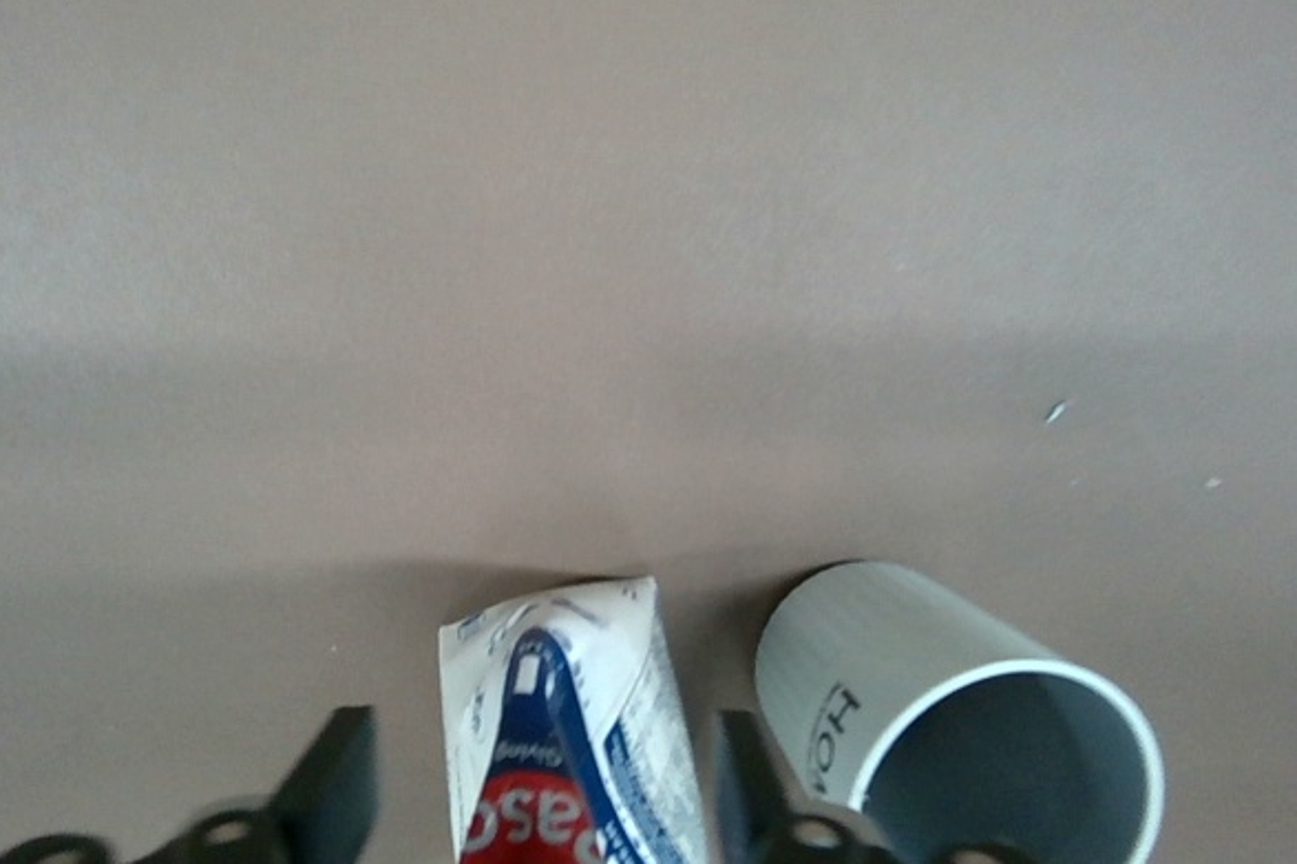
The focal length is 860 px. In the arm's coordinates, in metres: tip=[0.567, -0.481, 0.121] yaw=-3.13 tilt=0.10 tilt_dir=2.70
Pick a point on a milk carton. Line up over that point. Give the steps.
Milk carton: pixel (564, 798)
Where the gripper would land: (543, 781)
Gap right in the picture ≈ 0.003 m
Gap up in the picture ≈ 0.011 m
Picture right, in the arm's axes = (cos(yaw), sin(yaw)) = (cos(-3.13), sin(-3.13)) = (-1.000, -0.012)
Picture up, in the arm's axes = (-sin(yaw), cos(yaw)) = (0.012, -1.000)
Move = gap right × picture right + gap up × picture up = 0.003 × (-1.000, -0.012) + 0.011 × (0.012, -1.000) = (-0.003, -0.011) m
Goal = tip + move = (0.567, -0.481) + (-0.003, -0.011) = (0.564, -0.492) m
Distance to move = √((-0.003)² + (-0.011)²) = 0.011 m
Lined up before the move (within 0.02 m)? 0.011 < 0.02, so yes
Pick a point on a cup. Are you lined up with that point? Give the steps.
Cup: pixel (960, 741)
Where the gripper would land: (543, 781)
Gap right in the picture ≈ 0.140 m
Gap up in the picture ≈ -0.051 m, ignoring height (the point only appears above the landing spot because of the viewpoint)
Picture right, in the arm's axes = (cos(yaw), sin(yaw)) = (cos(-3.13), sin(-3.13)) = (-1.000, -0.012)
Picture up, in the arm's axes = (-sin(yaw), cos(yaw)) = (0.012, -1.000)
Move = gap right × picture right + gap up × picture up = 0.140 × (-1.000, -0.012) + (-0.051) × (0.012, -1.000) = (-0.141, 0.049) m
Goal = tip + move = (0.567, -0.481) + (-0.141, 0.049) = (0.426, -0.432) m
Distance to move = √((-0.141)² + 0.049²) = 0.149 m
Lined up (within 0.02 m)? 0.149 ≥ 0.02, so no
